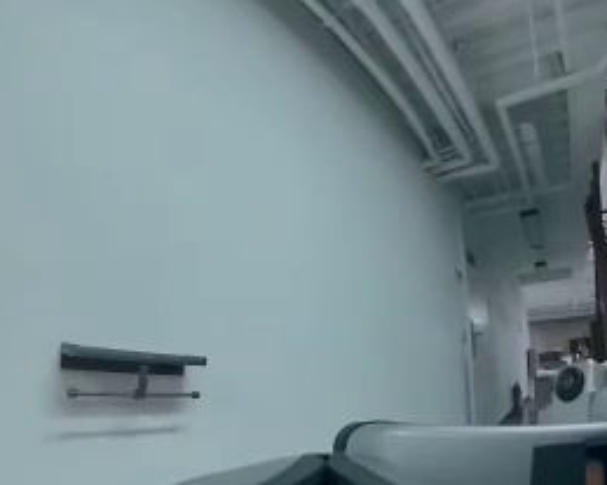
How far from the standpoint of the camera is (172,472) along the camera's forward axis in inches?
26.74

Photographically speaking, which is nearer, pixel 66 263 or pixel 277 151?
pixel 66 263

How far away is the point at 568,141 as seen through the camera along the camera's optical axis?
252.5cm

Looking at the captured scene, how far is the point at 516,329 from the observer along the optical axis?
3.941 meters

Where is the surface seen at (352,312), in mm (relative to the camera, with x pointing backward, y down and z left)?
(-1394, 282, -197)

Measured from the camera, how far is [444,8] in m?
1.728

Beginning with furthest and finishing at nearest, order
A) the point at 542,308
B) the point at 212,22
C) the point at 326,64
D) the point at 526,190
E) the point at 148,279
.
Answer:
the point at 542,308 → the point at 526,190 → the point at 326,64 → the point at 212,22 → the point at 148,279

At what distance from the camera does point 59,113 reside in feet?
2.229

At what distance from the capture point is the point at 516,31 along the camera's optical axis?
1.761 metres

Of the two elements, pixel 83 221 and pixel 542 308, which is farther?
pixel 542 308

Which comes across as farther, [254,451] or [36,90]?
[254,451]

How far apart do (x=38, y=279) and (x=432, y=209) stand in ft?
7.983

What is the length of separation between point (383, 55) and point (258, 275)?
1631 millimetres

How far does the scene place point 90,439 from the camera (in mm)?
575

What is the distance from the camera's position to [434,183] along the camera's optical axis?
2741mm

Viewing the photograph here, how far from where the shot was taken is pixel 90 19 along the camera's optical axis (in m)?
0.767

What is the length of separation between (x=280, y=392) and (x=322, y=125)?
3.649 feet

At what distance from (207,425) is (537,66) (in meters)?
2.391

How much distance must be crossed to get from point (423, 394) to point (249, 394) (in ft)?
4.122

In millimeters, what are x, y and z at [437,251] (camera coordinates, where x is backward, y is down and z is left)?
(-2414, 56, -944)

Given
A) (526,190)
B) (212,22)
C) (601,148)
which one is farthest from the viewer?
(526,190)

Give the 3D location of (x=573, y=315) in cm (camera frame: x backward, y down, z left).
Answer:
(-359.6, 82.1, -327.4)

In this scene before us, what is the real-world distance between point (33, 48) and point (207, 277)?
0.685 metres
